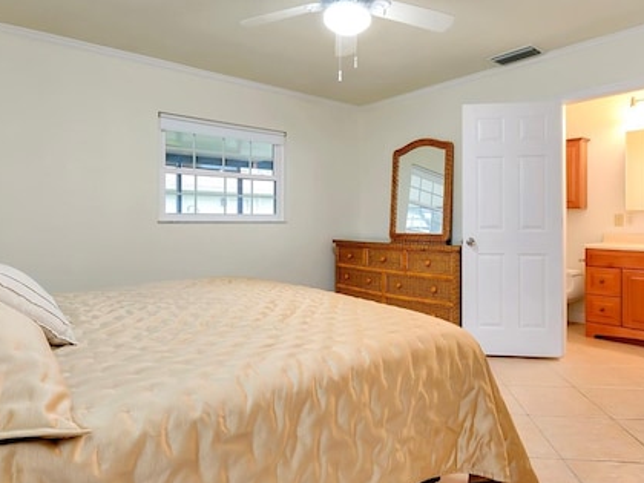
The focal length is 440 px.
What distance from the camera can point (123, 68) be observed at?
3.36 m

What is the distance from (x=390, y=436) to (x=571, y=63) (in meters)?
3.18

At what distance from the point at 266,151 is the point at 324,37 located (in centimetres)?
147

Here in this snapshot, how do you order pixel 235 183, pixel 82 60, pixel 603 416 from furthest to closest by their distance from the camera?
pixel 235 183 > pixel 82 60 > pixel 603 416

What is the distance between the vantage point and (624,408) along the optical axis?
8.17 ft

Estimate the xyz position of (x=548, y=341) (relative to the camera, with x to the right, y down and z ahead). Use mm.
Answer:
(1776, 775, 3421)

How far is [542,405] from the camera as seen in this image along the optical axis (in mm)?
2559

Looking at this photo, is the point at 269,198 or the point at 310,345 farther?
the point at 269,198

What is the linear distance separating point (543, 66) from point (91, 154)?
11.6 ft

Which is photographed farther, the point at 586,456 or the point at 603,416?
the point at 603,416

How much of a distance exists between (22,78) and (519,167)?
12.1ft

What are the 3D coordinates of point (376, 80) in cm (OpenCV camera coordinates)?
(51, -150, 399)

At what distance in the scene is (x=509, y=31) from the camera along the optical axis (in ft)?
9.53

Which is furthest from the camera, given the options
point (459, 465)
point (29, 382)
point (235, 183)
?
point (235, 183)

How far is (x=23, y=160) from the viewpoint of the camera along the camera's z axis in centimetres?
300

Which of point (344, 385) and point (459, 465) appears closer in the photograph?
point (344, 385)

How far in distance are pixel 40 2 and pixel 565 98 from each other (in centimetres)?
360

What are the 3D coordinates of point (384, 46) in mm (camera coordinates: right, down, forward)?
(464, -1452, 3187)

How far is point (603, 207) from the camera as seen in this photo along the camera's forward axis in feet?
14.6

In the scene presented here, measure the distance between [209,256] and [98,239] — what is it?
2.93ft

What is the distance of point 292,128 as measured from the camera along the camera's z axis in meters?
4.37

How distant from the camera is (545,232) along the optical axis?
3.41m

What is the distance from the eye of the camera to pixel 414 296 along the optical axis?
3.85 meters
